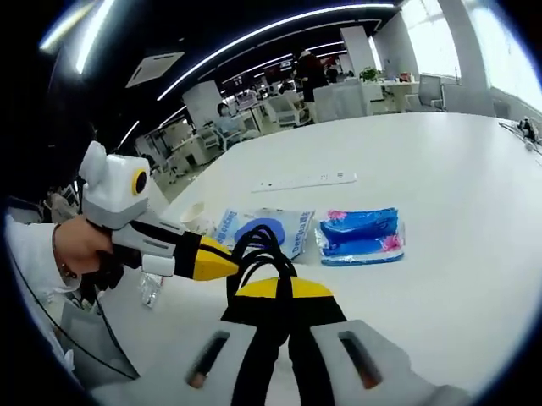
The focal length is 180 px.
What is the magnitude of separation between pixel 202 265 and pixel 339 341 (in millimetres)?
132

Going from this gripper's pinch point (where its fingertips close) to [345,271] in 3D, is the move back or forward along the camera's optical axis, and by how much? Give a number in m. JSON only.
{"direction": "forward", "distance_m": 0.102}

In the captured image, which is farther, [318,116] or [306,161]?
[318,116]

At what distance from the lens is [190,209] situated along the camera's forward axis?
1.259 ft

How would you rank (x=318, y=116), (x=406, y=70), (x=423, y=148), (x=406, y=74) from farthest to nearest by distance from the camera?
(x=406, y=70) → (x=406, y=74) → (x=318, y=116) → (x=423, y=148)

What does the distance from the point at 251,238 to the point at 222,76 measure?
5.968 meters

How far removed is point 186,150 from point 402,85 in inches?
193.53

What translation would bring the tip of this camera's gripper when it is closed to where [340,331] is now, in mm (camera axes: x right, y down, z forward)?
(11, -6, -78)

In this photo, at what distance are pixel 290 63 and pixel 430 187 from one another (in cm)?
335.2

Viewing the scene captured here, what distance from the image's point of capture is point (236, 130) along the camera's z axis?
9.090 feet

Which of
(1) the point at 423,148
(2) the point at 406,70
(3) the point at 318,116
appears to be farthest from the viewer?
(2) the point at 406,70

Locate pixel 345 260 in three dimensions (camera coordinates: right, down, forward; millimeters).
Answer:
(95, 92, 239)

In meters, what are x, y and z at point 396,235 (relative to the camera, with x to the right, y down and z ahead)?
(0.180, 0.059, 0.229)

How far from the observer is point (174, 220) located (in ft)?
1.802

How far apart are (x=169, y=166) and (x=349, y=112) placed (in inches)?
173.83

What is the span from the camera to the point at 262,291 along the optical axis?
0.277ft

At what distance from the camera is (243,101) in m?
3.258

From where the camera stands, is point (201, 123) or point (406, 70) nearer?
point (406, 70)

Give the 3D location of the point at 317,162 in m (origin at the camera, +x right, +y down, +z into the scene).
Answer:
(0.112, -0.105, 0.527)

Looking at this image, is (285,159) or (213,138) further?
(213,138)

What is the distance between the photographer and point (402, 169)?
0.360 meters

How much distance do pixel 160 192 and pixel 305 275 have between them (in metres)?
2.140

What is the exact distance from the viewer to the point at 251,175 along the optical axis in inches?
24.29

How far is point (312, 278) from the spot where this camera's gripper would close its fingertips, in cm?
13.4

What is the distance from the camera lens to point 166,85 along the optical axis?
3.441 meters

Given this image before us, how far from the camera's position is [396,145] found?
0.458 metres

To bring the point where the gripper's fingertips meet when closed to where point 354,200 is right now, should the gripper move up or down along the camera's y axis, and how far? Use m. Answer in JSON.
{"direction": "up", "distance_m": 0.048}
